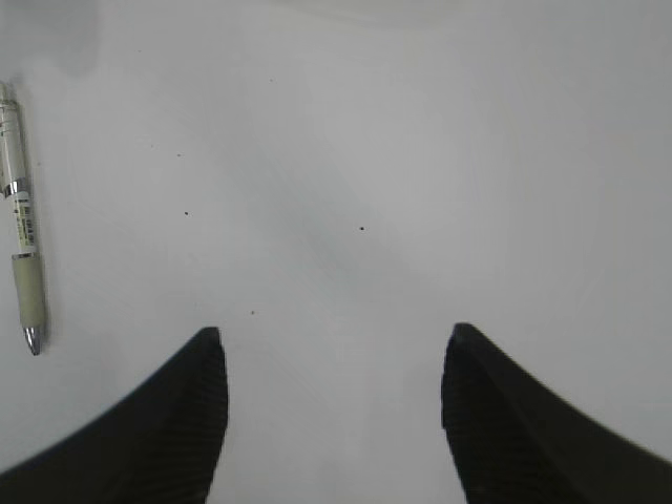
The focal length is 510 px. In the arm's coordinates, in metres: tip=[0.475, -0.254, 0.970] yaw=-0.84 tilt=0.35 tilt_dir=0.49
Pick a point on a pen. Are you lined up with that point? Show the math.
Pen: pixel (21, 232)
Going straight down, the gripper lands at: (300, 249)
Gap right in the image: about -0.150 m
Gap up in the image: about 0.012 m
Image right, in the arm's axes = (cos(yaw), sin(yaw)) = (cos(-0.84), sin(-0.84)) = (0.667, -0.745)
Image up, in the arm's axes = (-sin(yaw), cos(yaw)) = (0.745, 0.667)
Move = gap right * image right + gap up * image up = -0.150 * (0.667, -0.745) + 0.012 * (0.745, 0.667) = (-0.091, 0.120) m
Target = tip + move = (0.475, -0.254) + (-0.091, 0.120) = (0.384, -0.134) m
Distance to move = sqrt((-0.091)^2 + 0.120^2) = 0.151 m
Lined up (within 0.02 m)? 0.151 >= 0.02, so no
